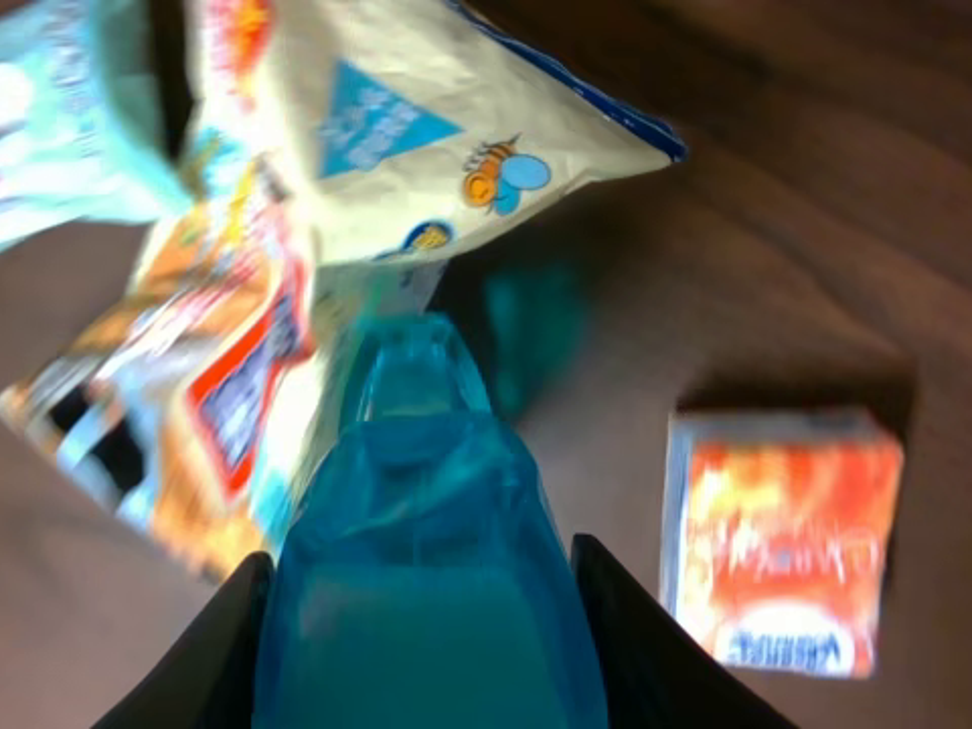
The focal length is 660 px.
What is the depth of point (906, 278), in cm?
17.2
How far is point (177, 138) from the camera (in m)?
0.22
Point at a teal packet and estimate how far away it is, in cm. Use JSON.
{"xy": [19, 140], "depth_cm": 19.6}
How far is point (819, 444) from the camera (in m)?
0.17
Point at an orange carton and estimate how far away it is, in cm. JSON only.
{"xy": [780, 476], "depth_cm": 16.9}
